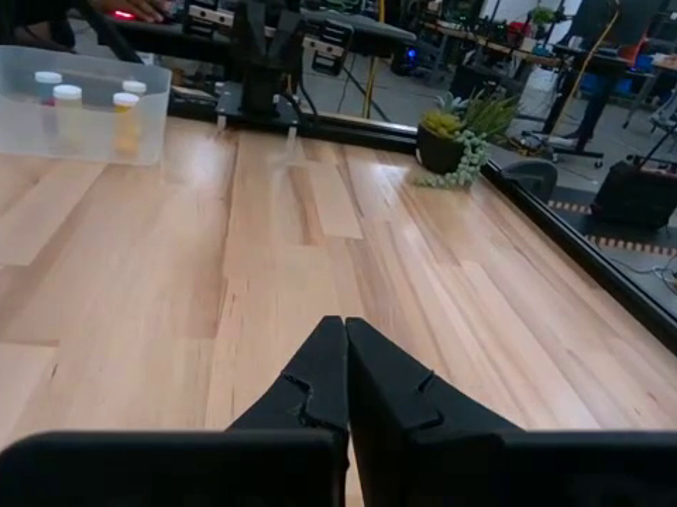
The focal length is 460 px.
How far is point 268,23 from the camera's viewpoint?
19.71 inches

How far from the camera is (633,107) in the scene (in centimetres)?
471.8

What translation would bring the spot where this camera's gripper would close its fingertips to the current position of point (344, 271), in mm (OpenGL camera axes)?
(3, 4, -297)

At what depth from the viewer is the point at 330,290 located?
374mm

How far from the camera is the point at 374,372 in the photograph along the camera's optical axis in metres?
0.078

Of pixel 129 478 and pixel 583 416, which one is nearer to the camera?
pixel 129 478

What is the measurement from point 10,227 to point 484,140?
612 millimetres

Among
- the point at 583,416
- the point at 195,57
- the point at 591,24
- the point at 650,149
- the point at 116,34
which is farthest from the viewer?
the point at 650,149

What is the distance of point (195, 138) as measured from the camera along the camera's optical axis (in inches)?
23.86

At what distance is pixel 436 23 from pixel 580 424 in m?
4.701

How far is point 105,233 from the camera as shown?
1.187 ft

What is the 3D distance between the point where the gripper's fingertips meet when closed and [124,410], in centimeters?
17.4

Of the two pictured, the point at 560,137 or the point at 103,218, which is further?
the point at 560,137

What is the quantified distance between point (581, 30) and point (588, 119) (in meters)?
0.900

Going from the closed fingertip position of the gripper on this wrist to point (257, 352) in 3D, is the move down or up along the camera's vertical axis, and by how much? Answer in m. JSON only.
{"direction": "down", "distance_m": 0.045}

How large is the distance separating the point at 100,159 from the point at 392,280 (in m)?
0.338

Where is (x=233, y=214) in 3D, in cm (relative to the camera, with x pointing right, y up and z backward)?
(-10.6, 3.9, -45.0)

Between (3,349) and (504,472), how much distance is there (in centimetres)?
28.3

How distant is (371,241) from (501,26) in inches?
174.48

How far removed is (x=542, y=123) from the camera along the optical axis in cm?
491.2

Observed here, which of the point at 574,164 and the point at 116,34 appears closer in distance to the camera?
the point at 116,34

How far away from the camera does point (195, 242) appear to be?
1.280ft

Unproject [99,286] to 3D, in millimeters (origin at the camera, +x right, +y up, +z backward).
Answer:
(-165, -23, -303)

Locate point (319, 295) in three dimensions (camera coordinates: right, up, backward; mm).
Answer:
(-16, -33, -366)

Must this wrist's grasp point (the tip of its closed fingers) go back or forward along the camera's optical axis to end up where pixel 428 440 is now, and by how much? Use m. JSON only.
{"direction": "back", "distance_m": 0.052}

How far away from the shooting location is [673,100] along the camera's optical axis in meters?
4.469

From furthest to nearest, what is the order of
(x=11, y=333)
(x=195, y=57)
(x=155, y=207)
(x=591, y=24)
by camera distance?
(x=591, y=24) > (x=195, y=57) > (x=155, y=207) > (x=11, y=333)
